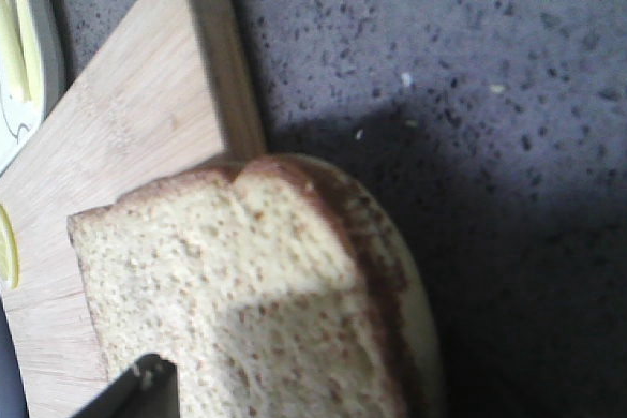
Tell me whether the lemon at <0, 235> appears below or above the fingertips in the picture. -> above
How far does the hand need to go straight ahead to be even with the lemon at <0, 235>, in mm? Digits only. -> 228
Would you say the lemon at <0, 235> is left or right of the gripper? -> left
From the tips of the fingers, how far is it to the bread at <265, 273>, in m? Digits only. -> 0.027
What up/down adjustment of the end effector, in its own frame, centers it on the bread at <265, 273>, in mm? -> up: 22
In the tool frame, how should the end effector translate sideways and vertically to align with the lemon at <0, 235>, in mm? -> left: 196; down: 45
